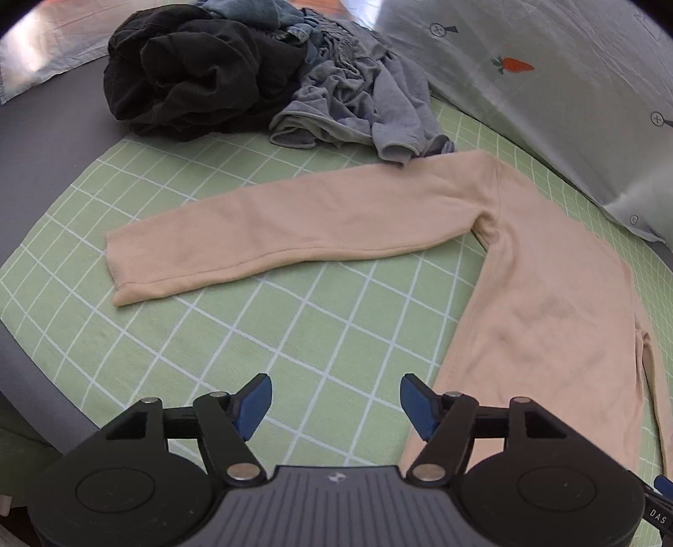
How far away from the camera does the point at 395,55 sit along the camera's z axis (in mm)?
416

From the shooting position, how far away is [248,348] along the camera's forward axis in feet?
0.729

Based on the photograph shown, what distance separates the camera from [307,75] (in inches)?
12.29

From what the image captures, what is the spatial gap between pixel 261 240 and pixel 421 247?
15.0 cm

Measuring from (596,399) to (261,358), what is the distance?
36.6 cm

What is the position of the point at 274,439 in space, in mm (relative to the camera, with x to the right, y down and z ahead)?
(-41, 90, 197)

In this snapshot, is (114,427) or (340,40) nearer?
(114,427)

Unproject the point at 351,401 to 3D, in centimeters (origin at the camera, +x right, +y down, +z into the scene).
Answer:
(1.1, 6.9, 22.1)

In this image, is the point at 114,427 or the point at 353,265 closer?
the point at 114,427

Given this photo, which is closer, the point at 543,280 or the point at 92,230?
the point at 92,230

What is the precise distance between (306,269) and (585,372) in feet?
1.086

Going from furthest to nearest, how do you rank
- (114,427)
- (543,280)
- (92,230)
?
(543,280), (92,230), (114,427)

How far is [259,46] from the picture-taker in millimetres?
247

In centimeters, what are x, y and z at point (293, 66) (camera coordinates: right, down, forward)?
(-5.0, -28.4, 28.9)

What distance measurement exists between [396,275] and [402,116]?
8.47 inches

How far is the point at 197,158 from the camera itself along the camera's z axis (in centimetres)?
29.6

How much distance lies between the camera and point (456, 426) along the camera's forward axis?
77 millimetres

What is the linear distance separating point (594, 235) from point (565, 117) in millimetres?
217

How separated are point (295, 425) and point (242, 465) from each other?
0.492ft

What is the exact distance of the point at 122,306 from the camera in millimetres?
213

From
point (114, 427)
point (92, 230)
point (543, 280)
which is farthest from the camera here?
point (543, 280)

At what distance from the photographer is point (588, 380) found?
0.268 meters

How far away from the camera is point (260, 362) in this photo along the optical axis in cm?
21.9
